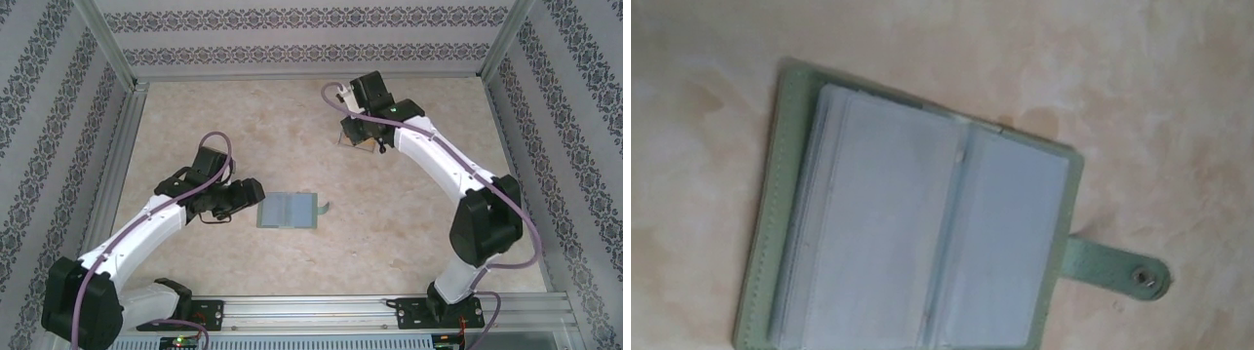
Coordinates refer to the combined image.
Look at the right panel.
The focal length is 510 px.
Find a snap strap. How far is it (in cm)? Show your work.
Location: (1121, 267)
Edges: (1112, 290), (1123, 251)
Size in pixels = sqrt((1123 - 1112)^2 + (290 - 251)^2) = 41 px
Real size: about 2.0 cm
Distance = focal length * real size / size in pixels = 510 * 2.0 / 41 = 24.9 cm
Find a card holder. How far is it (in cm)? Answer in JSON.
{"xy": [909, 228], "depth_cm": 20.2}
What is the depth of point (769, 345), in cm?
18.8
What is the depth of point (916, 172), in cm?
19.6
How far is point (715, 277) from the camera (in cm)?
17.5
